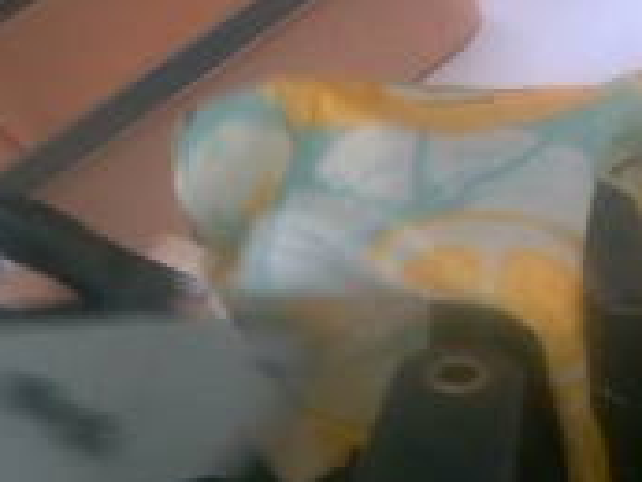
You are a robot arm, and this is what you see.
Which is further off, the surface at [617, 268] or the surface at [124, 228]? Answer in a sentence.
From the camera's viewpoint, the farther of the surface at [617, 268] and the surface at [124, 228] is the surface at [124, 228].
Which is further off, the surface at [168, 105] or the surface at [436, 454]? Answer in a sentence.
From the camera's viewpoint, the farther of the surface at [168, 105] and the surface at [436, 454] is the surface at [168, 105].
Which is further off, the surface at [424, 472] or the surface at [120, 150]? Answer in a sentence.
From the camera's viewpoint, the farther of the surface at [424, 472] and the surface at [120, 150] is the surface at [120, 150].
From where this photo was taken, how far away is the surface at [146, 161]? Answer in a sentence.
From the viewpoint of this photo, the surface at [146, 161] is 35.5 centimeters away.
